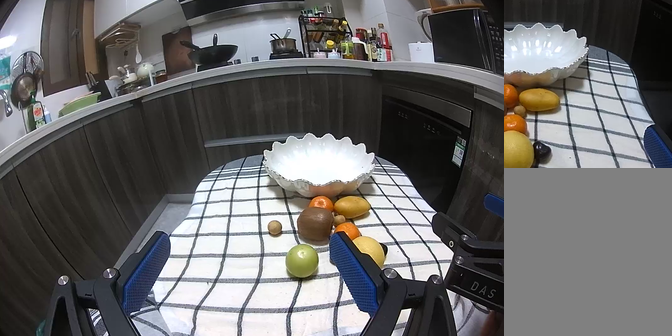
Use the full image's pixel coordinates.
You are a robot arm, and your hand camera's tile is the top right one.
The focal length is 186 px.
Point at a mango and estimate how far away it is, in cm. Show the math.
Position in the image: (539, 99)
Edge pixels: (519, 100), (559, 99)
Size in the image = √((559 − 519)² + (100 − 99)²) = 40 px
True size ≈ 7.7 cm
Depth = focal length × true size ÷ size in the image = 186 × 7.7 ÷ 40 = 35.8 cm
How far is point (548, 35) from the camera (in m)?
0.562
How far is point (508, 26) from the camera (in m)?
0.972
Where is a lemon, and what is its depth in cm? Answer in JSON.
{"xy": [513, 151], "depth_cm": 21.1}
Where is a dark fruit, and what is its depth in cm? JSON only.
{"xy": [541, 151], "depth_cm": 24.5}
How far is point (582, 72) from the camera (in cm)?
47.6
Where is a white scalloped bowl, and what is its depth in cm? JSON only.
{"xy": [531, 52], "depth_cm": 53.9}
